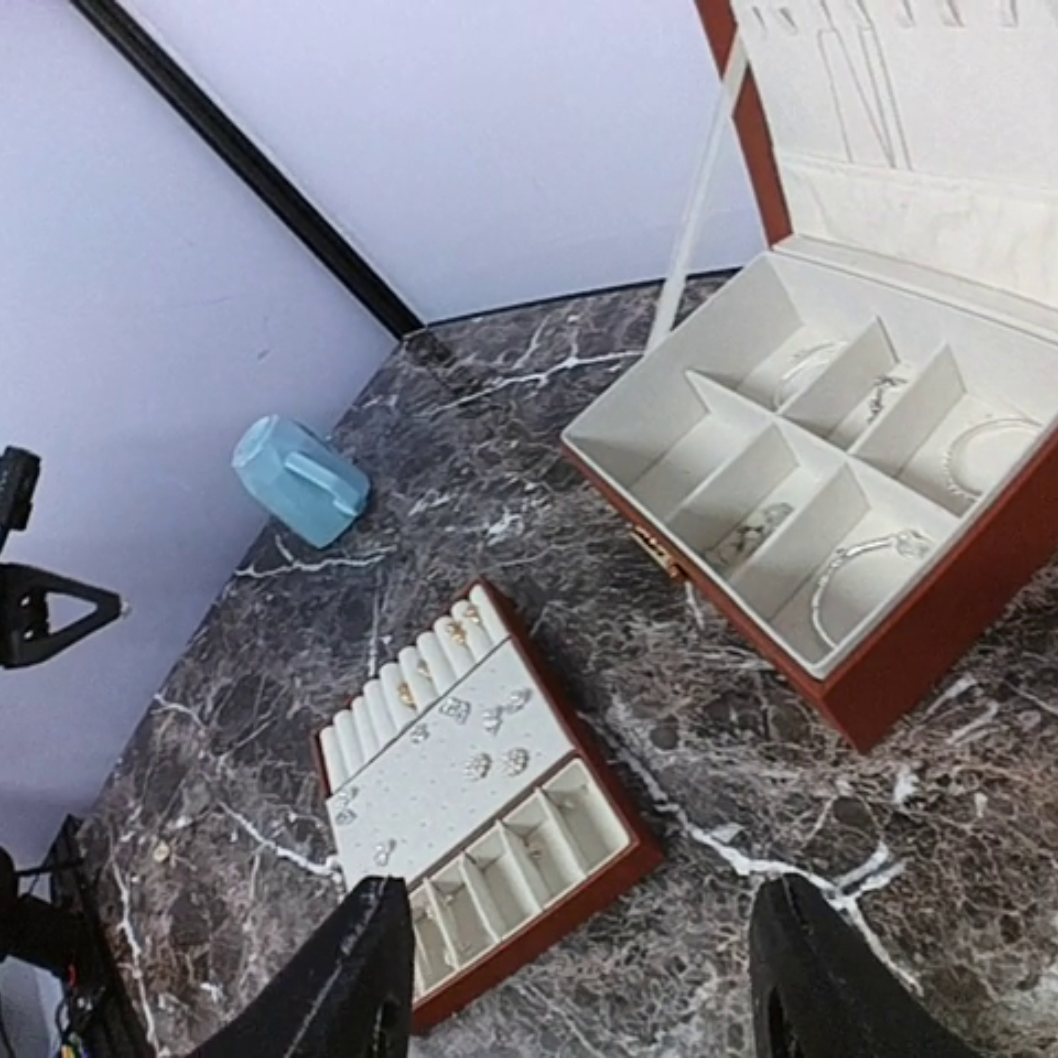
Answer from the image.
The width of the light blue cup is 3.1 in.
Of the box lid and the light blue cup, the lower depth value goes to the box lid.
